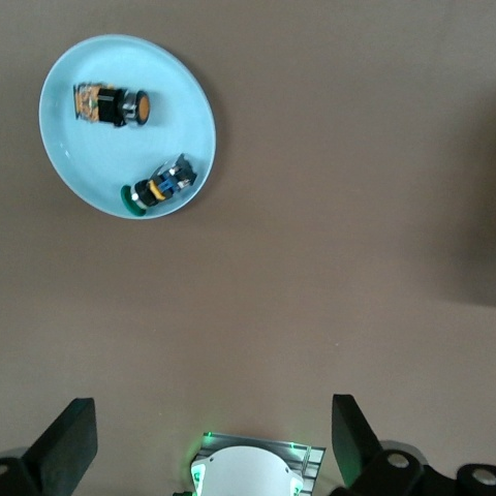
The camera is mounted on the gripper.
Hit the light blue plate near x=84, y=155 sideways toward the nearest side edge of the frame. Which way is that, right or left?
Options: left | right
left
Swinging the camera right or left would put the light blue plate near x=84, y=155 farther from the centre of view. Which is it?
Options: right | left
right
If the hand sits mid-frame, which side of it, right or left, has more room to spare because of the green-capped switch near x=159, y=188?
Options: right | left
right
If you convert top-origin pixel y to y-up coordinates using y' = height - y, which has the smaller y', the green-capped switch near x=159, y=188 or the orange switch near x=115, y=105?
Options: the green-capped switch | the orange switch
the green-capped switch
